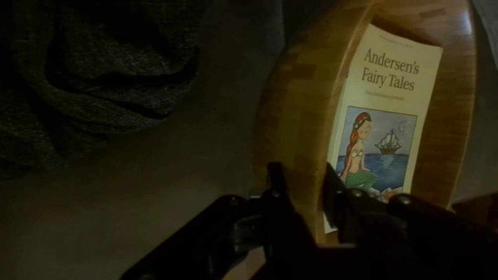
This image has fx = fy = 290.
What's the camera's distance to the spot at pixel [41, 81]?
The spot at pixel [41, 81] sits about 221 mm away.
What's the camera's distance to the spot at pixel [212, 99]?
The spot at pixel [212, 99] sits about 378 mm away.
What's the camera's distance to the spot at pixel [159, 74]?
The spot at pixel [159, 74] sits about 266 mm away.
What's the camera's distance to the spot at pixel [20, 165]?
The spot at pixel [20, 165] sits about 276 mm away.
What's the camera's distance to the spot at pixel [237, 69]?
The spot at pixel [237, 69] sits about 381 mm away.
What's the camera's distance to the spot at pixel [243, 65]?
The spot at pixel [243, 65] sits about 383 mm away.
